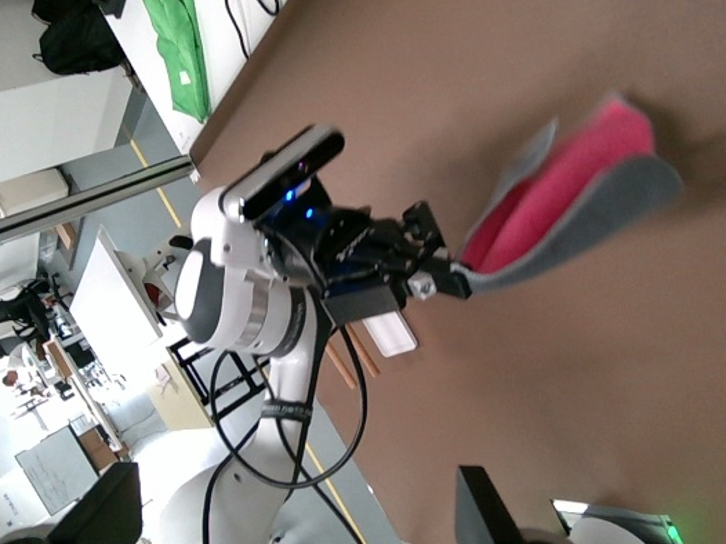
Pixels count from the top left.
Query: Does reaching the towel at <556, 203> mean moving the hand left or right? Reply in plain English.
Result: Going by the photo, right.
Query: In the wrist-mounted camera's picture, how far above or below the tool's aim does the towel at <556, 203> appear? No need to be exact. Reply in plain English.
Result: Jog 93 mm up.
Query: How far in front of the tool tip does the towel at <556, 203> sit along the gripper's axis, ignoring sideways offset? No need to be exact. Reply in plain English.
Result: 357 mm.
